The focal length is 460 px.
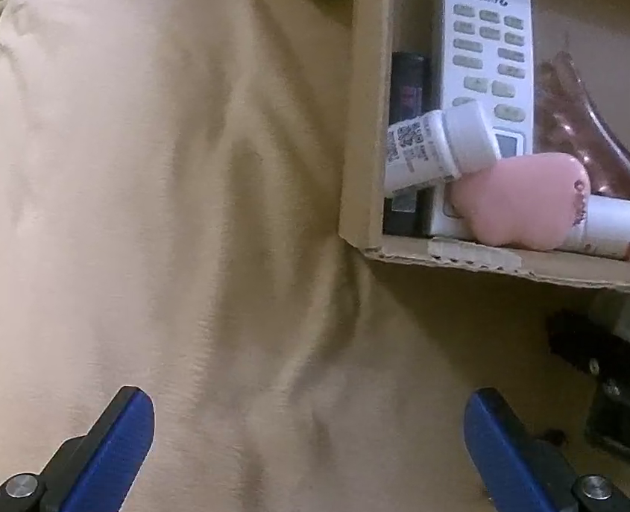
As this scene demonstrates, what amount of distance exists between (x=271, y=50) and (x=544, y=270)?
168mm

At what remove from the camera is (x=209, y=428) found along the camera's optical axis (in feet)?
0.550

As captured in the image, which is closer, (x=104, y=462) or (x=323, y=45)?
(x=104, y=462)

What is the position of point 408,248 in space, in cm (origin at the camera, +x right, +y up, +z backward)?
(2.2, 0.2, -10.8)

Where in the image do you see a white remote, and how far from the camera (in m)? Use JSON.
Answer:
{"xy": [485, 50], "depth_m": 0.173}

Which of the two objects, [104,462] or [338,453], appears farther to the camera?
[338,453]

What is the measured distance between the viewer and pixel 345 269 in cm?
18.6

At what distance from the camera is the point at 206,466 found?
16.4 cm

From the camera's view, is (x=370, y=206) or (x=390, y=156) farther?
(x=390, y=156)

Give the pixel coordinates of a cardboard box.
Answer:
(366, 5)

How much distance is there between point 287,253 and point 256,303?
0.079 ft

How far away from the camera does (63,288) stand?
18.0cm

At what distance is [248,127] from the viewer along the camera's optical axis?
0.655ft

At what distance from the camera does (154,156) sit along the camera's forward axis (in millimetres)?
196

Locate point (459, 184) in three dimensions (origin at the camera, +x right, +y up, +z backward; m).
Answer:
(0.054, 0.027, -0.165)

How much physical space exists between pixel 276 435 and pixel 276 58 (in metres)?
0.171

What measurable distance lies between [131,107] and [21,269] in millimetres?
94

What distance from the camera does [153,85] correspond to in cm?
20.5

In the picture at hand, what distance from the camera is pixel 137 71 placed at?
0.207 metres

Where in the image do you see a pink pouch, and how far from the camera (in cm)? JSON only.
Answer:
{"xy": [523, 199], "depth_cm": 15.6}
